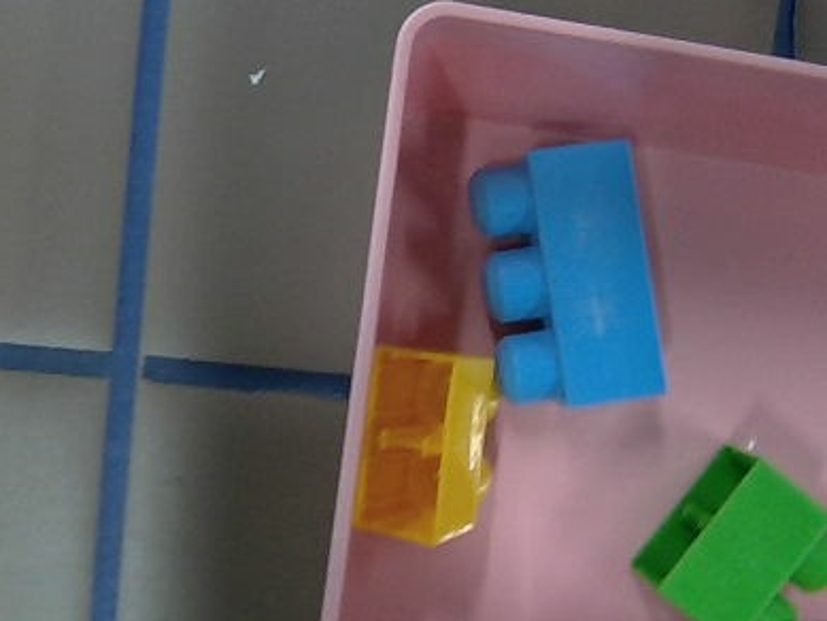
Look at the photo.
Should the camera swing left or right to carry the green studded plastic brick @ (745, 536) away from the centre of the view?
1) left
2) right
1
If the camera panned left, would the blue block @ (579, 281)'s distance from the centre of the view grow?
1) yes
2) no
1
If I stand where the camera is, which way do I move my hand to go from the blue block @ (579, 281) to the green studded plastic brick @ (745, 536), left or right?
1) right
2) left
1
